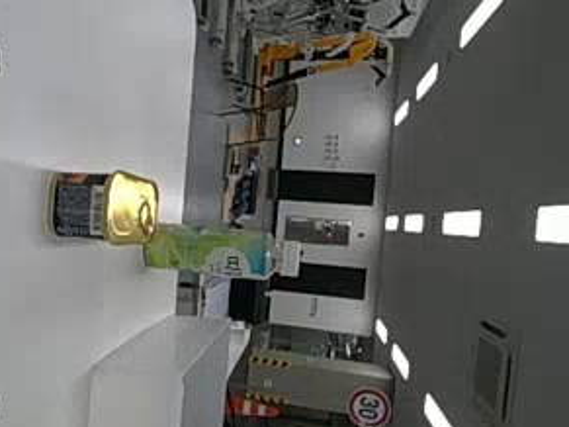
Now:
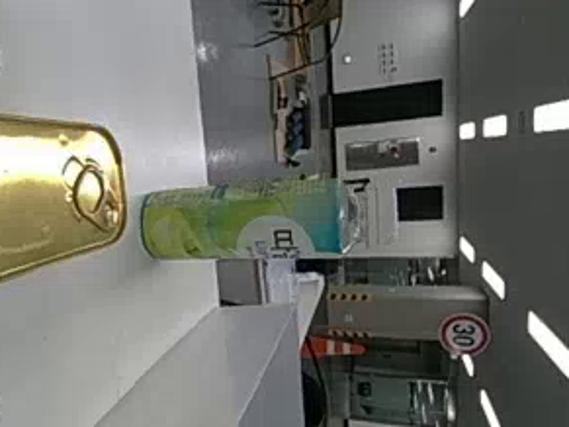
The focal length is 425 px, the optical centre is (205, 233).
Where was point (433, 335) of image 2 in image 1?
[342, 407]
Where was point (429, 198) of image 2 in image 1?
[353, 279]
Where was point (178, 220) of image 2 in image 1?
[170, 242]
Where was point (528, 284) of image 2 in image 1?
[428, 368]
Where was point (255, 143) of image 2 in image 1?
[205, 202]
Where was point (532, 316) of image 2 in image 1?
[429, 398]
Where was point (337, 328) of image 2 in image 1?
[255, 390]
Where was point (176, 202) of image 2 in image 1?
[170, 232]
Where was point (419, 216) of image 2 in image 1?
[343, 294]
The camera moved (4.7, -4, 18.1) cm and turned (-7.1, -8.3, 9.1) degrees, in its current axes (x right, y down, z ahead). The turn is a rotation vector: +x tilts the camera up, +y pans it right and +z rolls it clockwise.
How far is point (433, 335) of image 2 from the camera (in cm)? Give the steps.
Same point in image 1: (342, 407)
Lens distortion: small
With the camera's turn undone = (342, 407) rotated by (7.1, 8.3, -9.1) degrees = (429, 328)
Shift in y = 328 - 335 = -7 px, too small to triangulate
Estimated depth ≈ 731.1 cm
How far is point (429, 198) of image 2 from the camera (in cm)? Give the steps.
Same point in image 1: (353, 279)
Lens distortion: small
With the camera's turn undone = (353, 279) rotated by (7.1, 8.3, -9.1) degrees = (427, 197)
Shift in x = 427 - 429 = -2 px, too small to triangulate
Estimated depth ≈ 816.0 cm
